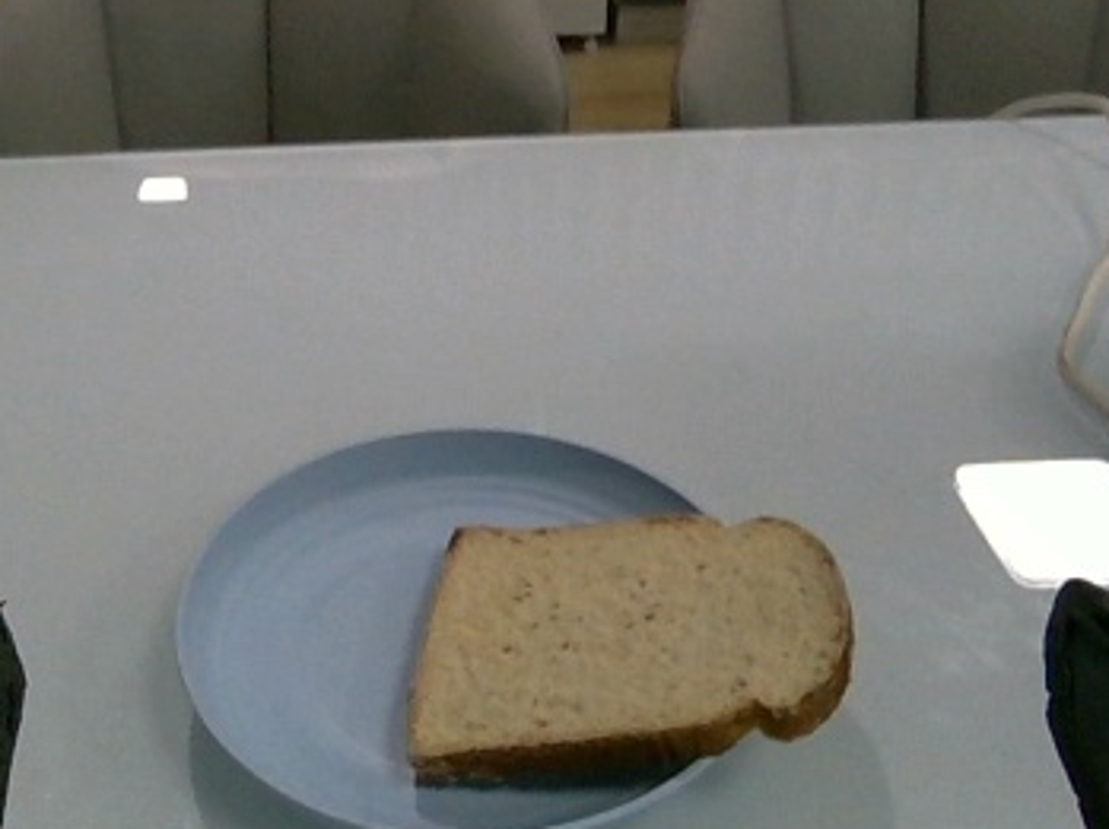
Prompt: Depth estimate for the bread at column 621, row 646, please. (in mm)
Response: I'd estimate 402 millimeters.

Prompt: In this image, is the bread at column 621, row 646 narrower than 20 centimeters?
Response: Yes.

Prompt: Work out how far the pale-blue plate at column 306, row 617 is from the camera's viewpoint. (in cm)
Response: Somewhere near 46.0 centimeters.

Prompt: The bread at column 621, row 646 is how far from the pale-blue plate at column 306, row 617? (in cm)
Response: It comes to 11.8 centimeters.

